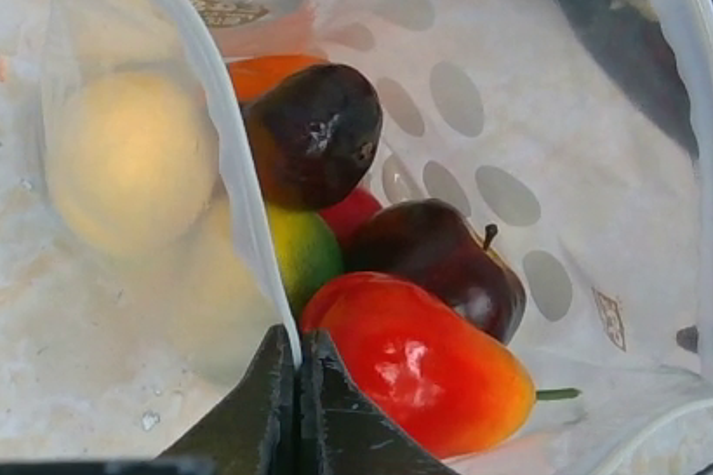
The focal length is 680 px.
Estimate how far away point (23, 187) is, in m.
0.326
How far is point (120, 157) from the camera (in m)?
0.230
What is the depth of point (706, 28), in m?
0.146
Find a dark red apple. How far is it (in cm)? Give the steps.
Position in the image: (418, 240)
Edges: (365, 223), (525, 296)
Size in pixels = √((525 - 365)² + (296 - 223)²) = 176 px
Actual size ≈ 6.1 cm
Distance from the camera = focal length × actual size / size in pixels = 680 × 6.1 / 176 = 23.6 cm
